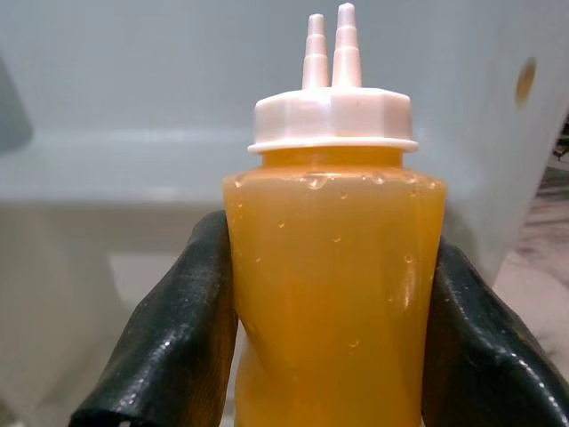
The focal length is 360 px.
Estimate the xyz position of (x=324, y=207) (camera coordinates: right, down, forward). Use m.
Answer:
(0.007, -0.001, 0.063)

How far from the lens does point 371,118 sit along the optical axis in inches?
2.62

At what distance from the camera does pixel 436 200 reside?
0.067m

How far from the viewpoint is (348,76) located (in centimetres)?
7.1

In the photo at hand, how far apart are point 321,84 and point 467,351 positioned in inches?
2.20

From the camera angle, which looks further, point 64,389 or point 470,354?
point 64,389

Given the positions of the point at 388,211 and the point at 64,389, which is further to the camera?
the point at 64,389

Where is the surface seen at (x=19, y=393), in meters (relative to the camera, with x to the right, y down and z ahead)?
(-0.233, 0.161, 0.312)

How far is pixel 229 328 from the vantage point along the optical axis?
7.3 centimetres

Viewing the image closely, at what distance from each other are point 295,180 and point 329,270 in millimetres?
18

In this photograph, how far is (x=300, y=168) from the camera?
66mm

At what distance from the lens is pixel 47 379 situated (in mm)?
336

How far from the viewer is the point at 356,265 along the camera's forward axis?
6.4 centimetres

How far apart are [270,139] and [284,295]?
30 mm

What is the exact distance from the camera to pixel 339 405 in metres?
0.069

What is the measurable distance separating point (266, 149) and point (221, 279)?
27 millimetres

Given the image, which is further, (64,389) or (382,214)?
(64,389)

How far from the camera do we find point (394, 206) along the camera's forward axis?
63 millimetres

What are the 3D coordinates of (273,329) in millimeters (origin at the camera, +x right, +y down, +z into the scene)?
(-2, 23, 70)

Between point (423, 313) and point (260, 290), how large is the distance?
1.26 inches
